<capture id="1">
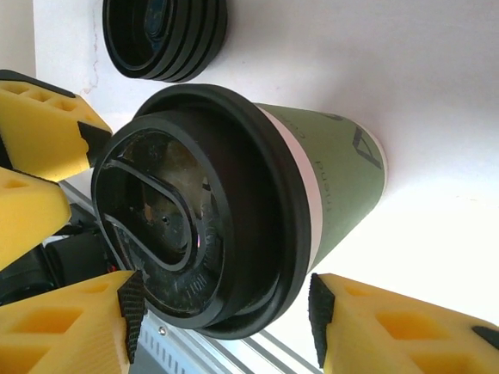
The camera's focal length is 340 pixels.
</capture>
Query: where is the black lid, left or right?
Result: left
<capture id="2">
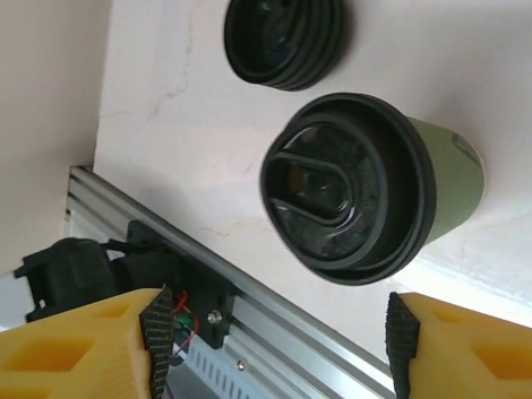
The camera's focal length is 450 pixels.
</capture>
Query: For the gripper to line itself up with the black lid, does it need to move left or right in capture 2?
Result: right
